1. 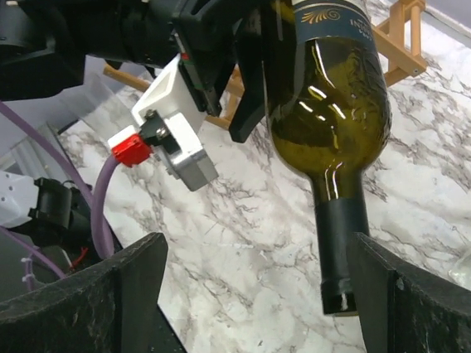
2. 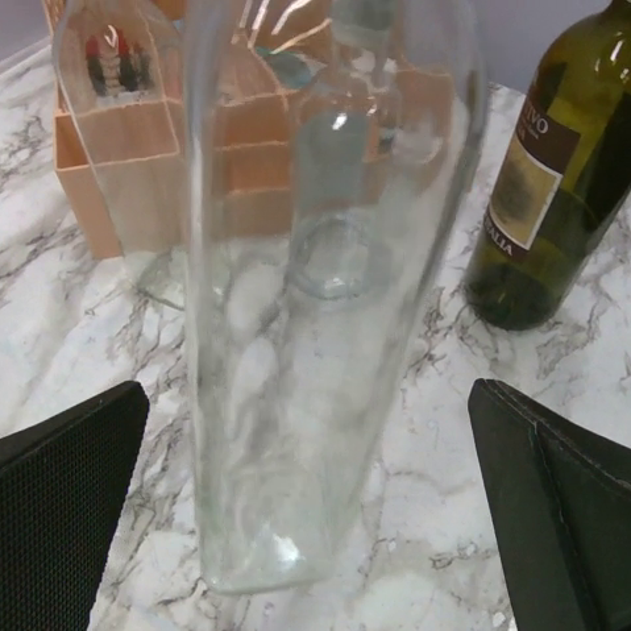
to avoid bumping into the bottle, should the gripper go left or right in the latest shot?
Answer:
Left
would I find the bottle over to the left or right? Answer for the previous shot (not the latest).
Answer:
Right
